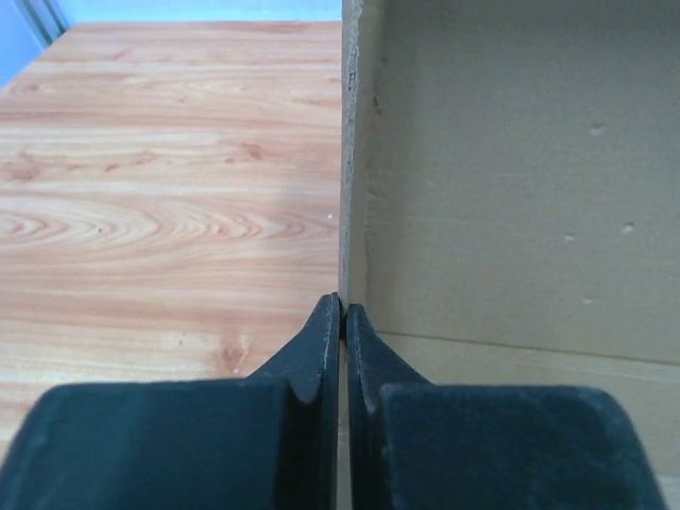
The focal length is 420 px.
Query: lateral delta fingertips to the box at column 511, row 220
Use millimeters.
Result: right 63
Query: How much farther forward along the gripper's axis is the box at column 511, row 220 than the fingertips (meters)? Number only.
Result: 0.033
